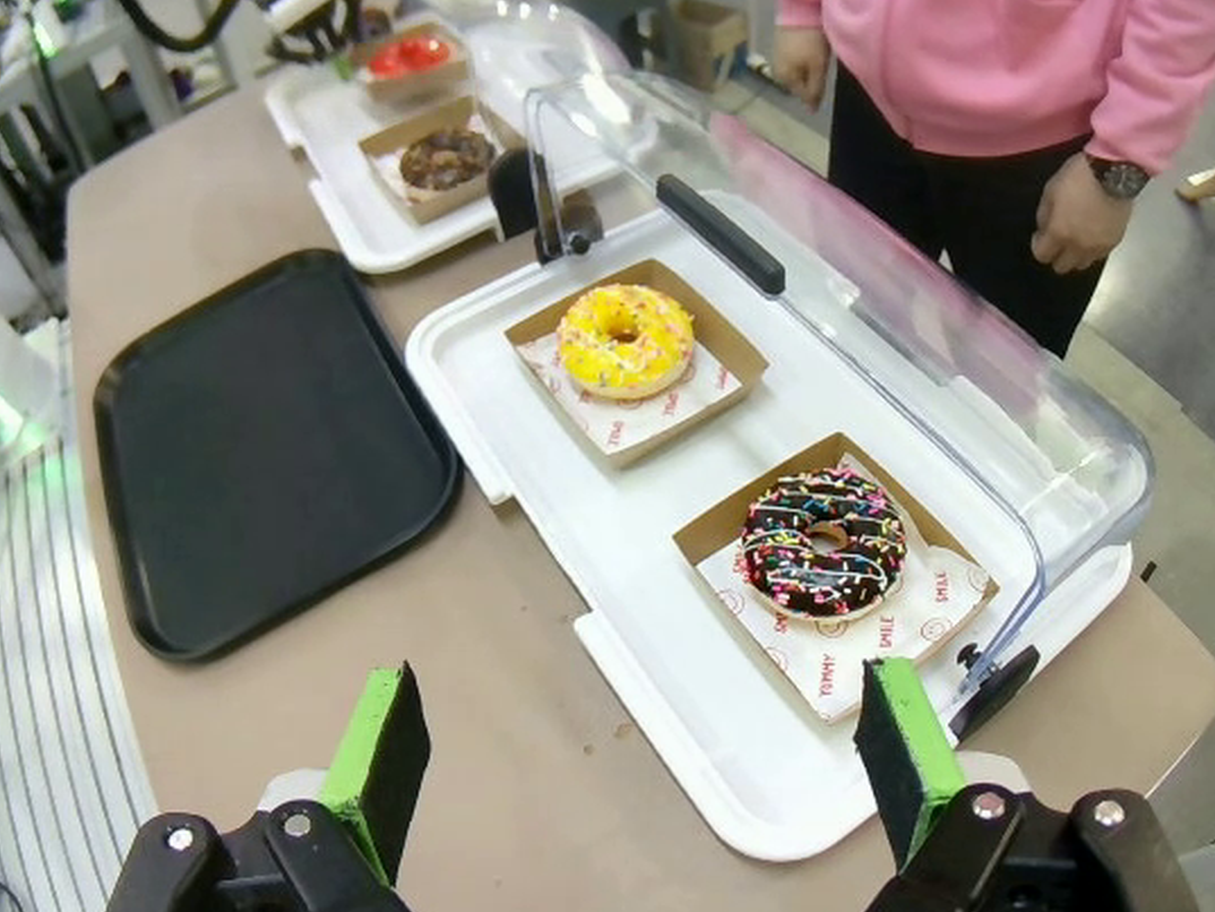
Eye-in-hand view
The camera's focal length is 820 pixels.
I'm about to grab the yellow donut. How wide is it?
0.089 metres
